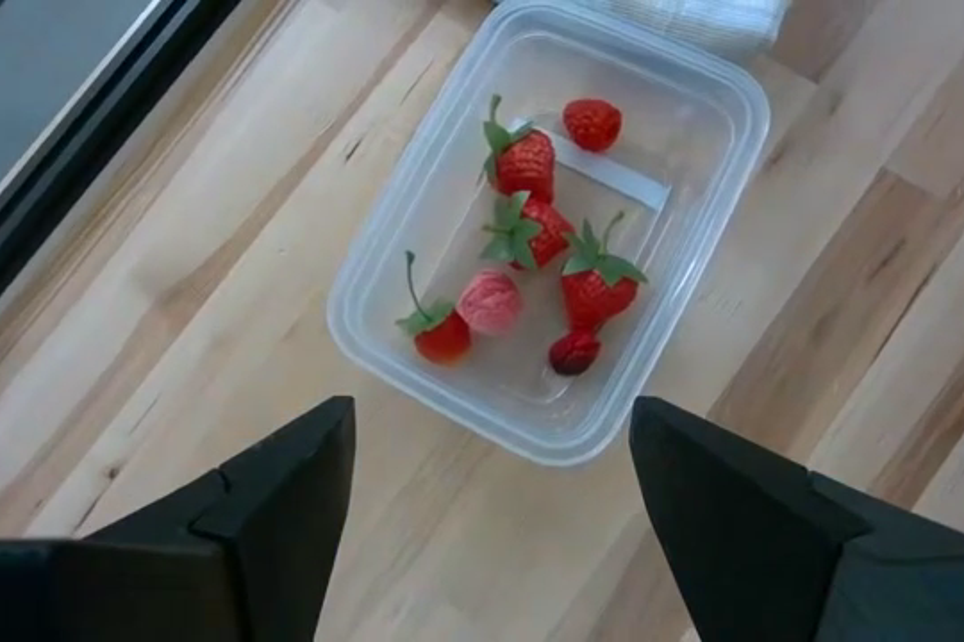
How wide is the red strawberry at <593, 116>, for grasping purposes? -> 2.7 cm
